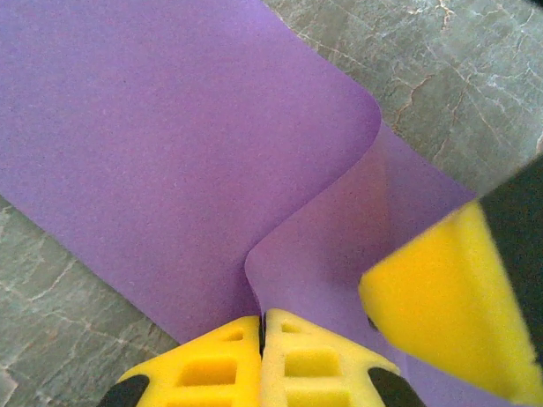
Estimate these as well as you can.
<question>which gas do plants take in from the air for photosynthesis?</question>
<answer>carbon dioxide</answer>
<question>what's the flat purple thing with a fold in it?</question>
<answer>it's a thin, flexible sheet that looks like paper.</answer>
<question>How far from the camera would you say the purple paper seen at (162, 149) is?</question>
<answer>Depth: 9.5 cm.</answer>
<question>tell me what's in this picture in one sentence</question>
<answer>a gripper is pinching a thin, flexible sheet that's creased across the middle and lying on a stone-look surface.</answer>
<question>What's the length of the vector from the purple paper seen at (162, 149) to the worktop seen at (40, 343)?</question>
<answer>5.6 cm or so.</answer>
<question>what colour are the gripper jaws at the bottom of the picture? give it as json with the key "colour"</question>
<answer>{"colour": "yellow"}</answer>
